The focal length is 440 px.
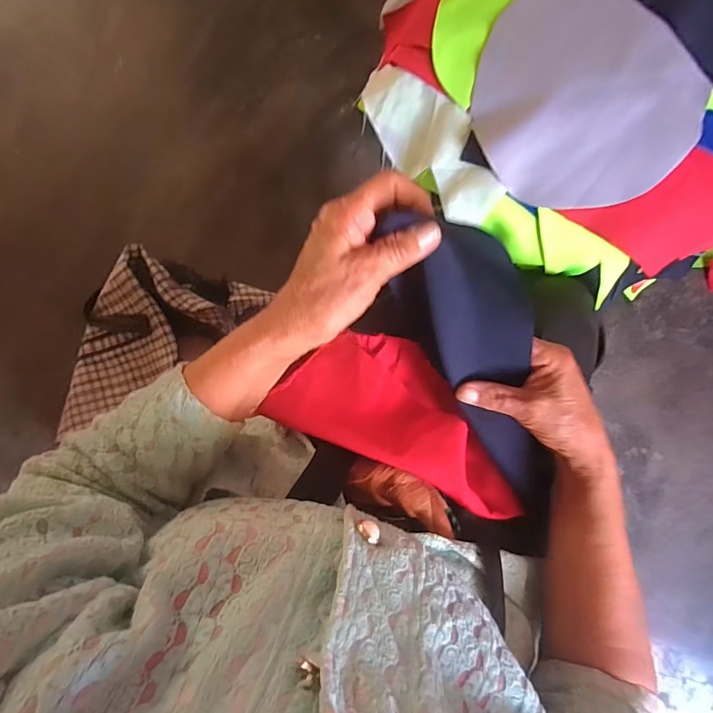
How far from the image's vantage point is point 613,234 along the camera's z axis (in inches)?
15.91

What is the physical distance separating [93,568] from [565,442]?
313 mm

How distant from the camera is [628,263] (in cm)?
41.7

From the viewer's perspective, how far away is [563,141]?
1.241 feet

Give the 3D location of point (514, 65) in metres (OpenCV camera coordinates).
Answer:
(0.132, -0.239, 0.379)

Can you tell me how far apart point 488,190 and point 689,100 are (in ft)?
0.531

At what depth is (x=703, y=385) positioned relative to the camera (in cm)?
85.8

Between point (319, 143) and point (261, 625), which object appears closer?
point (261, 625)

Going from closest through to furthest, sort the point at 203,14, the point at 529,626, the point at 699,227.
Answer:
the point at 529,626 → the point at 699,227 → the point at 203,14

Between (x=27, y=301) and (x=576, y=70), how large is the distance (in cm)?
97.5

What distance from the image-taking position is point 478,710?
21.0cm

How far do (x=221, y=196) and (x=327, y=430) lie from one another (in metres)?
0.693

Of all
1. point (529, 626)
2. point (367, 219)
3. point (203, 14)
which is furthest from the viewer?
point (203, 14)

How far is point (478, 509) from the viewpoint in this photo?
0.358m

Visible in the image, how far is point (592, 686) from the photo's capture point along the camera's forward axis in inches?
11.71

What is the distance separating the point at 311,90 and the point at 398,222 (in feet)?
2.515

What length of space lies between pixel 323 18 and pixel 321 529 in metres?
1.009

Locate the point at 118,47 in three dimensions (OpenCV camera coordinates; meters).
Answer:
(-0.474, -0.610, 0.919)

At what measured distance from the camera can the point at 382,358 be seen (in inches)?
15.27

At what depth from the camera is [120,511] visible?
25.5cm

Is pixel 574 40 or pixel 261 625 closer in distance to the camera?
pixel 261 625

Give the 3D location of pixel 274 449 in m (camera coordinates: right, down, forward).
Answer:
(-0.071, 0.083, 0.377)
